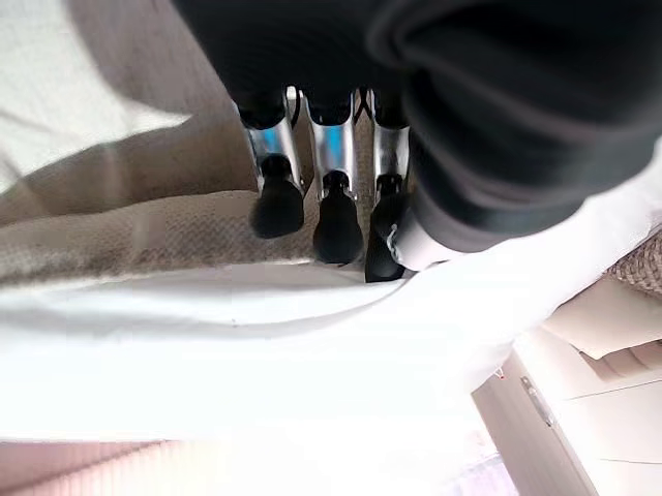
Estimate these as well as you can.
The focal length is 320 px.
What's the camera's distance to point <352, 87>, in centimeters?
8.8 cm, roughly.
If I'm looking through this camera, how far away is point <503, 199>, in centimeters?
The camera is 8.4 cm from point <503, 199>.
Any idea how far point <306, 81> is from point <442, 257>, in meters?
They're about 0.084 m apart.
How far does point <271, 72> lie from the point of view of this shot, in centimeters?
It's roughly 8.5 cm from the lens.
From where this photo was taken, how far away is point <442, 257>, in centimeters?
Maybe 13.4 cm.
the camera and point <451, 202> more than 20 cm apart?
Nope.
